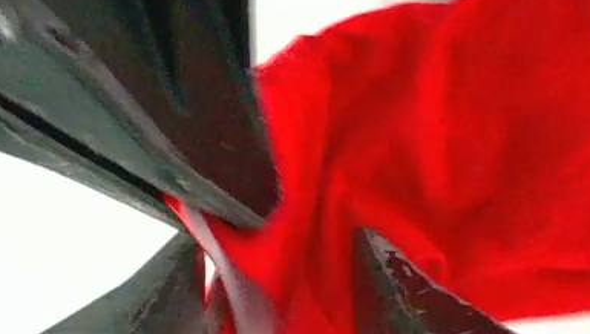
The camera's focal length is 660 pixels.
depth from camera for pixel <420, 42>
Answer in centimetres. ~16.2 centimetres
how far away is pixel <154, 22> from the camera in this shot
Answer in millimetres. ~95 millimetres
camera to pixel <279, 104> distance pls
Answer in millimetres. ~153 millimetres
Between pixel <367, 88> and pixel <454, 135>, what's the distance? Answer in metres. ~0.025 metres
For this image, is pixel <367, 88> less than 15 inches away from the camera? yes
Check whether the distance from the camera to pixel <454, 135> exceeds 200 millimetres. no
